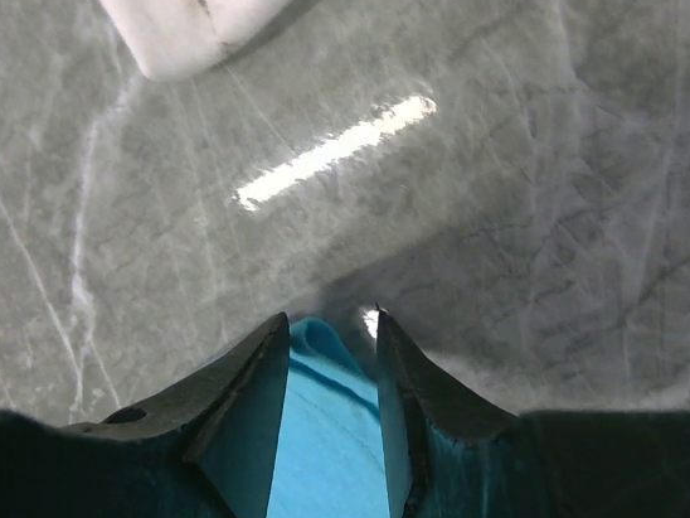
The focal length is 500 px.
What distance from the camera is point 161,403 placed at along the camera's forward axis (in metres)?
0.082

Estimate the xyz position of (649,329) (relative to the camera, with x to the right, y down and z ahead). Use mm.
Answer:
(74, 17, 118)

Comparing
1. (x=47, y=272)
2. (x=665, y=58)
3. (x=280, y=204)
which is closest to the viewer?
(x=665, y=58)

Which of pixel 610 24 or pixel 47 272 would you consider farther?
pixel 47 272

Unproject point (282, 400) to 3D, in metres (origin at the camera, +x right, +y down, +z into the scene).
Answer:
(-0.018, 0.040, 0.142)

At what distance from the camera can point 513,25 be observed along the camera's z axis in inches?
4.20

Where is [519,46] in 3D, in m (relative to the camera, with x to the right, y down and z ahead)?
(0.038, -0.047, 0.108)

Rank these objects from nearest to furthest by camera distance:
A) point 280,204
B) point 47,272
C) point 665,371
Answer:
point 665,371
point 280,204
point 47,272

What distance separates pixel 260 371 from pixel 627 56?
10.1cm

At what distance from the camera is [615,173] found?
0.109 metres

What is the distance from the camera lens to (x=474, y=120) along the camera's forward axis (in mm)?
118

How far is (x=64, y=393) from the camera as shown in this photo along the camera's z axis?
25.2 centimetres

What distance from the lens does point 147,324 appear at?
20.1 centimetres

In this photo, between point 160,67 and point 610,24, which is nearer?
point 610,24

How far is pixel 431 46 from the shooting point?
11.5cm

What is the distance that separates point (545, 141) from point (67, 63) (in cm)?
15.4

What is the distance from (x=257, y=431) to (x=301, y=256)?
0.203ft

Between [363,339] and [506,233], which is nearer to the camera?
[506,233]

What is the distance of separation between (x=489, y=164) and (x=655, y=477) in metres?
0.098

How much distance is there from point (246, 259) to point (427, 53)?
0.086m

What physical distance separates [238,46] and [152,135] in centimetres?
5.3

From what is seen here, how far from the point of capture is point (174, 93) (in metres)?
0.152

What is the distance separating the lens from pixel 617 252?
115 millimetres
